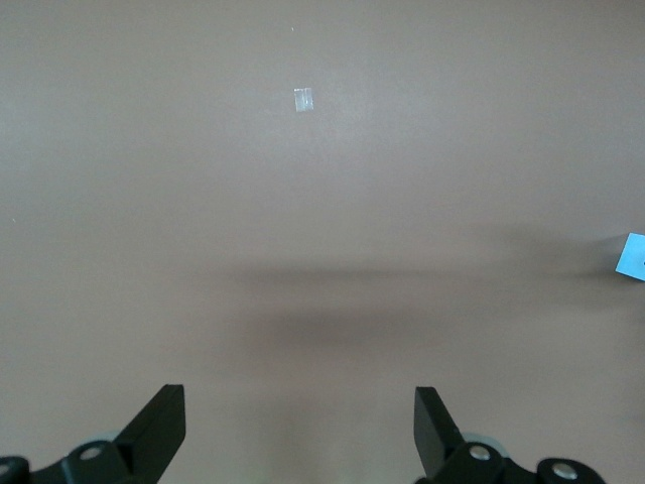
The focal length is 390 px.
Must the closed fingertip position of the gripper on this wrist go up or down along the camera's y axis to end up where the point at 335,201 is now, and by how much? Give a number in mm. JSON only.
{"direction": "up", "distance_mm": 127}

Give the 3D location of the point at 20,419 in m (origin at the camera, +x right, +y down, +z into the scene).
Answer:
(-0.509, 0.290, 0.648)

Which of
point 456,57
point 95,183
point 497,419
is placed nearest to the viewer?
point 456,57

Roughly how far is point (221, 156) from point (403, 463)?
56.3 centimetres

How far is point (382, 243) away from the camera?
0.573m

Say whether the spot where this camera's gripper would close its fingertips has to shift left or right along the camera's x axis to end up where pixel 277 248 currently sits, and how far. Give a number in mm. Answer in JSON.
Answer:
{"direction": "left", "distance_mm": 61}

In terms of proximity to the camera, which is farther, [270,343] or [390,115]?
[270,343]

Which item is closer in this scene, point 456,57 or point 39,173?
point 456,57

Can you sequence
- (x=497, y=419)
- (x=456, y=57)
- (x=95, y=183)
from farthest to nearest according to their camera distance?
1. (x=497, y=419)
2. (x=95, y=183)
3. (x=456, y=57)

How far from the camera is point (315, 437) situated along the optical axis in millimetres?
633

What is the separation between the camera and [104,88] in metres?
0.548

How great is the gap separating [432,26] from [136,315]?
1.969ft

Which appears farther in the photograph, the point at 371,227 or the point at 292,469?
the point at 292,469

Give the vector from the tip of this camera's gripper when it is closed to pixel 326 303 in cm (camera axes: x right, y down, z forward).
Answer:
(1.1, 2.3, 42.7)

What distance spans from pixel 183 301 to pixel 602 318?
632mm

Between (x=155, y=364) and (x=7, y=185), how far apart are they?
34.9 cm

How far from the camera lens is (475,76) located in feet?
1.726

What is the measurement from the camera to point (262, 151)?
556 mm

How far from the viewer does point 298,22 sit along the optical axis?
20.56 inches

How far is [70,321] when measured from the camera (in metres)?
0.613

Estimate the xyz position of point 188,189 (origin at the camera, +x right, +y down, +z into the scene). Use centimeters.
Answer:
(-20.0, -8.4, 56.9)

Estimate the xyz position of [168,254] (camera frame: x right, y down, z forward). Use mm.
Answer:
(-237, 12, 588)

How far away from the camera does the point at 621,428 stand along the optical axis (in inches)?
23.94

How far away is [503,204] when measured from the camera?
55.6 cm

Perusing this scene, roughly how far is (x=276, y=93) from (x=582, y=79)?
0.414m

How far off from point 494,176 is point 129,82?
53.1cm

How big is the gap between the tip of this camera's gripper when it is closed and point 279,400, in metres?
0.499
